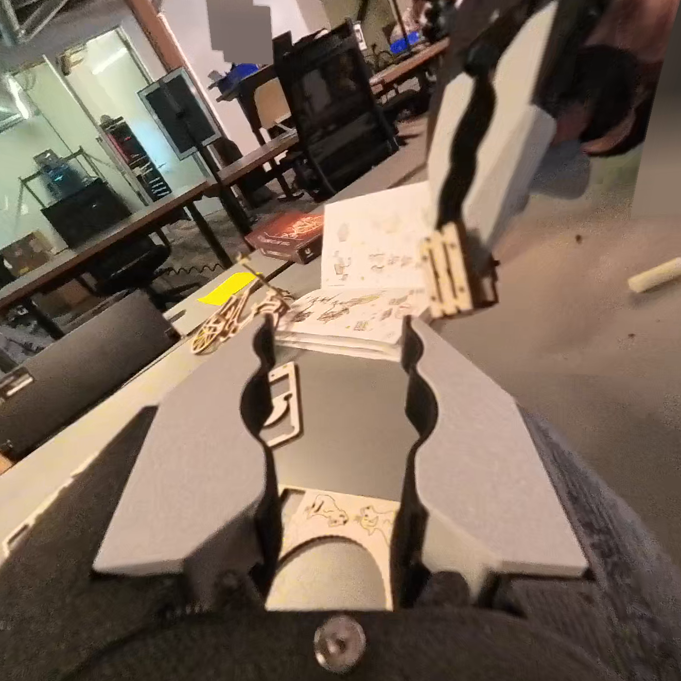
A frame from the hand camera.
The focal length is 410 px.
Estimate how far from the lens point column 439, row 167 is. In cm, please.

20.7 cm

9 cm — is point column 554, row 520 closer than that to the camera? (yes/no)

Yes

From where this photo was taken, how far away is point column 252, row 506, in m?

0.069 m

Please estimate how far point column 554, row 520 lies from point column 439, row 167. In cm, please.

18.1 cm

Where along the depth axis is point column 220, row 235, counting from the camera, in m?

4.918 m

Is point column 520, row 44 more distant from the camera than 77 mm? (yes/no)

Yes

